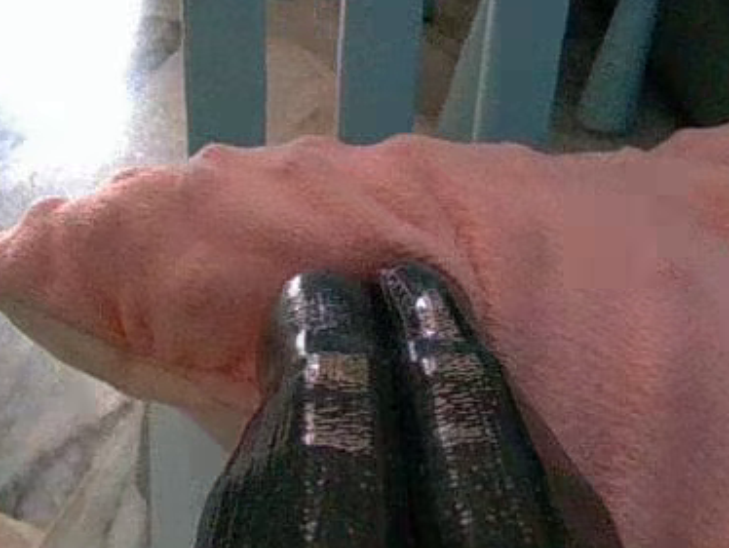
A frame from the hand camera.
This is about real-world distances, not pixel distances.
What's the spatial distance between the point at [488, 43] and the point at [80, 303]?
39cm
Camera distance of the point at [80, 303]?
12cm
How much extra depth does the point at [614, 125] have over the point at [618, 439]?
108cm
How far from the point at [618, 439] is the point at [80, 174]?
101cm
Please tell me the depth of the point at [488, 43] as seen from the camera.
47cm
